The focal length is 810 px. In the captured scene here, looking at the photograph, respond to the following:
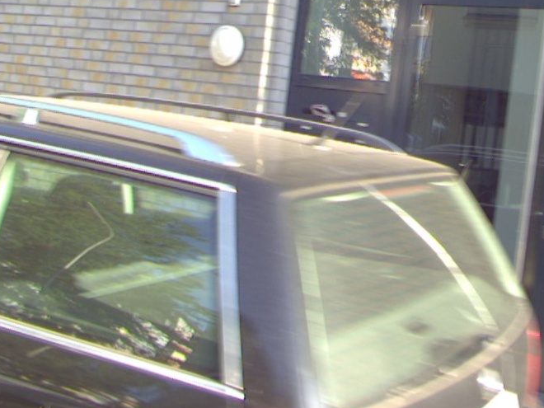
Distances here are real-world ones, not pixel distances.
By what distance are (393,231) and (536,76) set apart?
15.8 ft

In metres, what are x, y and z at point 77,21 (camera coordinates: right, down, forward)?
(-1.56, -1.41, 6.59)

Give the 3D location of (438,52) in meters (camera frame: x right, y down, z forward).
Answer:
(1.69, -1.47, 8.04)

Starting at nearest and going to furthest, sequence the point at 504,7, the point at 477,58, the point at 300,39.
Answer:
1. the point at 504,7
2. the point at 300,39
3. the point at 477,58

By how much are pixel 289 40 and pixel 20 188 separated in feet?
11.8

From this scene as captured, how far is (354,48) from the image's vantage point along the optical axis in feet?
22.2

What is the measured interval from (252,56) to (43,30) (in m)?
2.16

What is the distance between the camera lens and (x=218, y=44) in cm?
568

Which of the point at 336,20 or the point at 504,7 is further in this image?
the point at 336,20

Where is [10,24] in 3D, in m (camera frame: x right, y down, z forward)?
(-2.22, -1.49, 7.04)

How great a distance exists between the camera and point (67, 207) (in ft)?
9.71

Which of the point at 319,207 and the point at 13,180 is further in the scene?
the point at 13,180

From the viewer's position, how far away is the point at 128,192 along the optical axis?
203 cm

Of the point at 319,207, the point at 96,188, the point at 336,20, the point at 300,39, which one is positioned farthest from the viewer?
the point at 336,20

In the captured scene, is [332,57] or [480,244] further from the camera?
[332,57]

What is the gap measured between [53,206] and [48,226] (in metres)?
0.11

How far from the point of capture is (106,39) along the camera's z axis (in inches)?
253

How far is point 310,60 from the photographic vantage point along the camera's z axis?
6.22m

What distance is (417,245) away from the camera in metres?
2.12

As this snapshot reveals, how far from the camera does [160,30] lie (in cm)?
607

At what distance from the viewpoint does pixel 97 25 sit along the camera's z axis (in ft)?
21.2

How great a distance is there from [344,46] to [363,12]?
398mm

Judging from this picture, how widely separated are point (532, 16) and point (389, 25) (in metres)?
2.01
